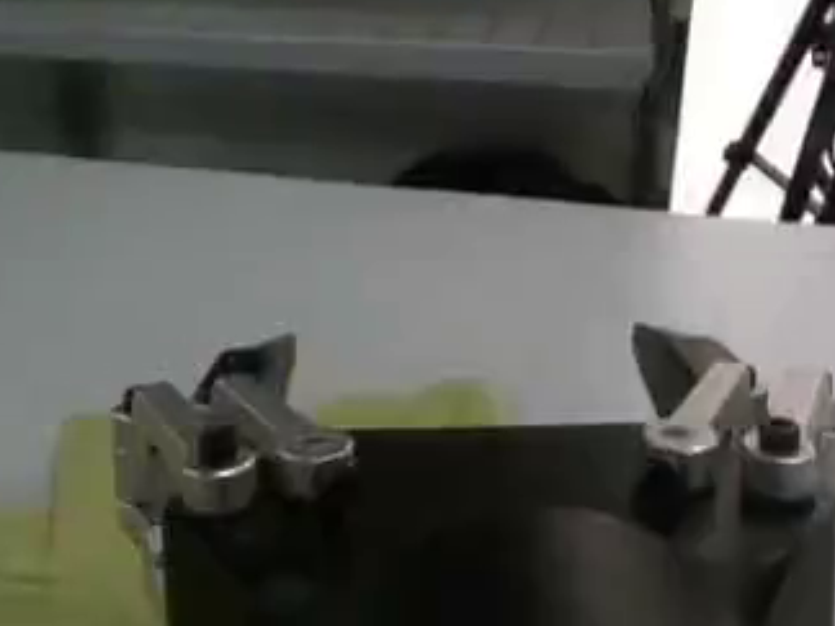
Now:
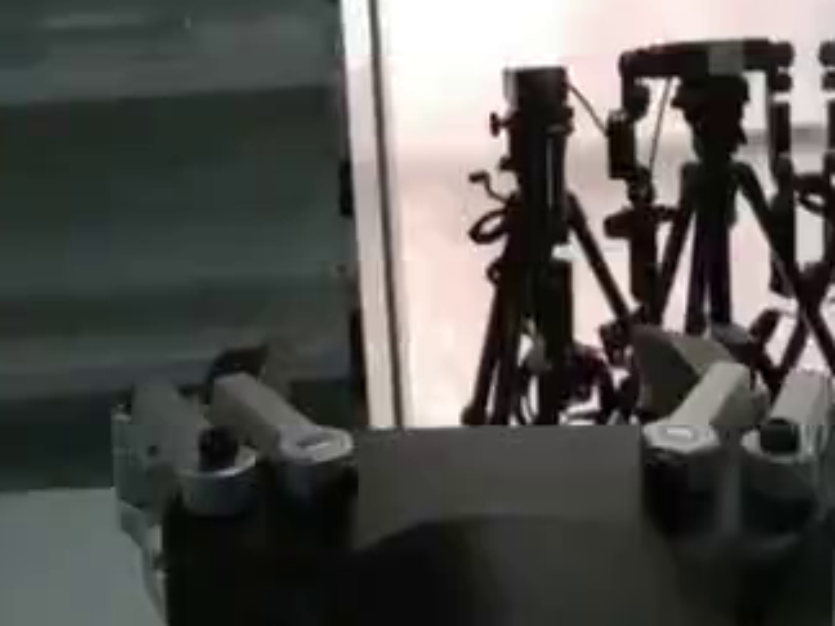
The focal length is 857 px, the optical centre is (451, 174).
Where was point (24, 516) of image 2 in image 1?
[346, 212]
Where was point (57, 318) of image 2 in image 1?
out of view
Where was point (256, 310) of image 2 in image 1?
[523, 2]
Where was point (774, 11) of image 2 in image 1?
out of view
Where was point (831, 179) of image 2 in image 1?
out of view
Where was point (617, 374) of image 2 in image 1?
out of view
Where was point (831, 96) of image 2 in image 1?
out of view
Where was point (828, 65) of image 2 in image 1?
out of view
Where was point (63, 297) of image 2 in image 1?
out of view
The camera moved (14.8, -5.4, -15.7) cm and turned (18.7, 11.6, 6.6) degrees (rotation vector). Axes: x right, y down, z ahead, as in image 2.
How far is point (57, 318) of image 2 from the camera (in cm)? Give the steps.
In image 1: out of view, so can't triangulate
Depth by eye ≈ 126.5 cm
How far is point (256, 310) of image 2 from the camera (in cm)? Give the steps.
In image 1: (523, 2)
Lens distortion: small
Without the rotation = (523, 2) rotated by (-18.7, -11.6, -6.6) degrees = (344, 288)
Shift in x = 344 - 256 = 88 px
Pixels from centre = 344 - 451 = -107 px
Depth = (focal length * move right - pixels from centre * move ahead) / shift = (857 * 14.8 - (-107) * (-15.7)) / 88 = (12683.6 - 1679.9) / 88 = 11003.7 / 88 = 125.0 cm
